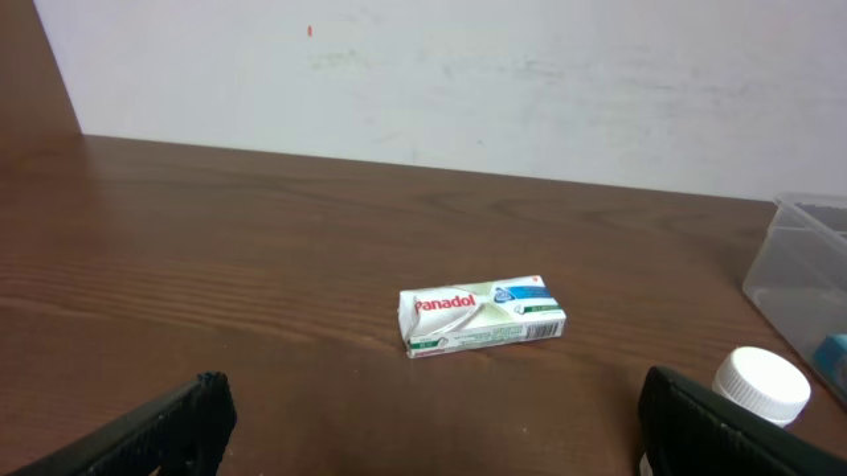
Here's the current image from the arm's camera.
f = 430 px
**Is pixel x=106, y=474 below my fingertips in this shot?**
Yep

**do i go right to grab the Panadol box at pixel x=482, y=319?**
Yep

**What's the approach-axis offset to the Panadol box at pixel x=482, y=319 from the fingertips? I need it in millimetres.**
~187 mm

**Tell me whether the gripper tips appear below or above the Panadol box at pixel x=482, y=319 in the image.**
Below

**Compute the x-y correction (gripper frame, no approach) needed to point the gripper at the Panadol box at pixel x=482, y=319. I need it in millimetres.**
Right: 41 mm; down: 120 mm

